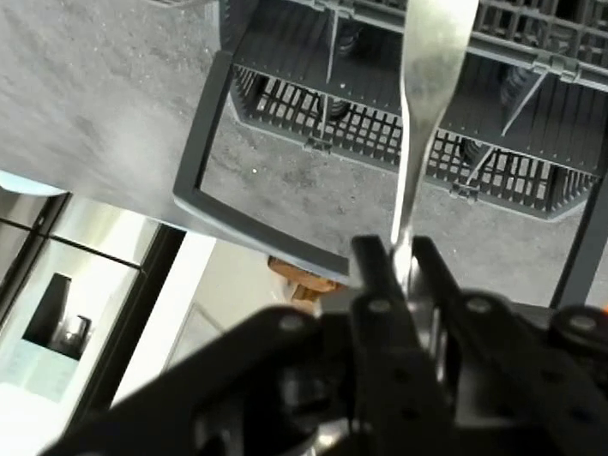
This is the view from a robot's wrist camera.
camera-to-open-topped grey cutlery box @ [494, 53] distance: 0.9 feet
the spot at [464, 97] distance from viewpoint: 1.2 feet
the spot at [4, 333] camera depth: 8.6 feet
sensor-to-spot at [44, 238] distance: 9.1 feet
